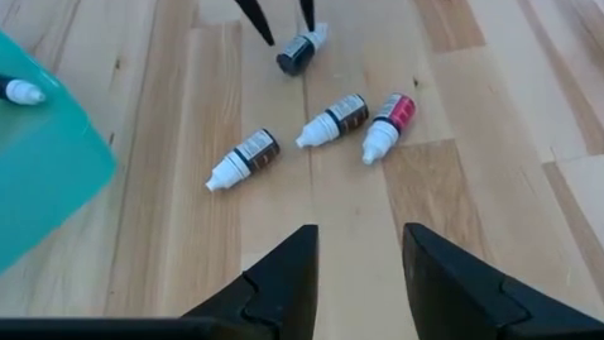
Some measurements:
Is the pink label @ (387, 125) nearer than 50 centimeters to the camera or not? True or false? true
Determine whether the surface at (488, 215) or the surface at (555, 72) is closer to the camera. Going with the surface at (488, 215).
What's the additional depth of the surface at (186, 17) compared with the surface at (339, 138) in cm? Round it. About 9 centimeters.
